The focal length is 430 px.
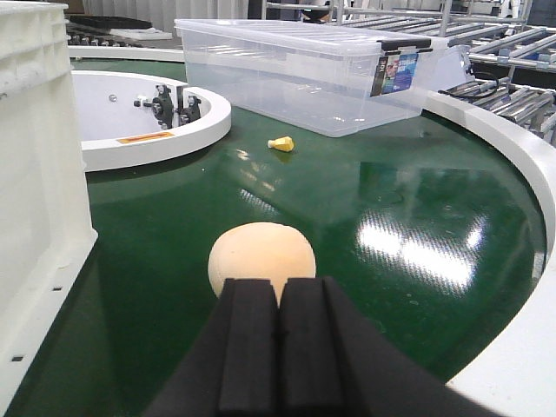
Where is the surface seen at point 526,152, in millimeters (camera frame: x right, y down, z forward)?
(393, -67, 691)

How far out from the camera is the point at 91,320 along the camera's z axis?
1.101ft

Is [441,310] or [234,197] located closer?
[441,310]

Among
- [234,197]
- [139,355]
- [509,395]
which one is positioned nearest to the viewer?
[509,395]

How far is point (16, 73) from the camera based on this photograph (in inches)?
10.99

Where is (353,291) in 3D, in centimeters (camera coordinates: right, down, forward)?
(6.8, 8.7, 38.9)

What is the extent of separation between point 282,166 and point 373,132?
288 mm

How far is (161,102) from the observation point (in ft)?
3.396

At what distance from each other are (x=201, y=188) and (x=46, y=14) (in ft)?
0.993

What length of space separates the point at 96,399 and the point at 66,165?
204 millimetres

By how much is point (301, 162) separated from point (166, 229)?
0.292 metres

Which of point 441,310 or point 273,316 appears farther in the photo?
point 441,310

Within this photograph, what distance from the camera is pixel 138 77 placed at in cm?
110.0

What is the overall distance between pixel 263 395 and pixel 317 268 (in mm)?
347

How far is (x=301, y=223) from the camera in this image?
0.506 metres

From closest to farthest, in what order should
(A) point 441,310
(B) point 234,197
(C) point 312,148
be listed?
(A) point 441,310
(B) point 234,197
(C) point 312,148

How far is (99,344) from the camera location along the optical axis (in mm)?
314

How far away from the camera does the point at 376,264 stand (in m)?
0.437

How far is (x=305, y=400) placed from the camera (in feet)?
0.255

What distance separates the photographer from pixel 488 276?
42.8 centimetres

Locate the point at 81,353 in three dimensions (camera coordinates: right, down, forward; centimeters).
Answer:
(-13.8, 11.2, 30.6)

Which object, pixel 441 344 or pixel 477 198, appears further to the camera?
pixel 477 198

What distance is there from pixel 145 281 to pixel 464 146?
0.661 meters
